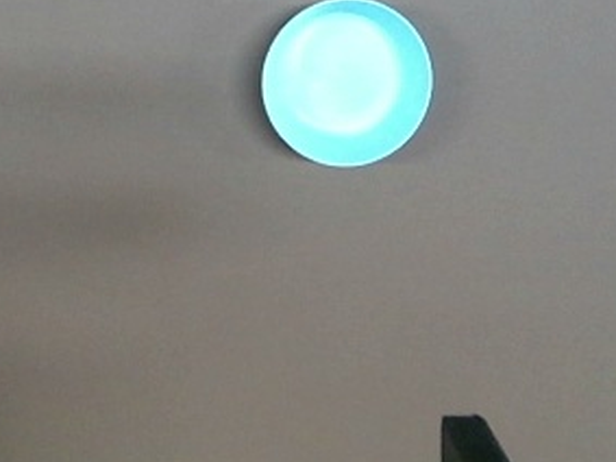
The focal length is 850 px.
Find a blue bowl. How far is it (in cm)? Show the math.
Pixel: (347, 86)
Edges: (260, 82), (432, 82)
Apparent size = 432 - 260 = 172 px
Real size: about 12.5 cm
Distance = focal length * real size / apparent size = 850 * 12.5 / 172 = 61.8 cm
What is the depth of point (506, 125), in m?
0.647
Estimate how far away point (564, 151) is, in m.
0.651
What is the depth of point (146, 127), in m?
0.647
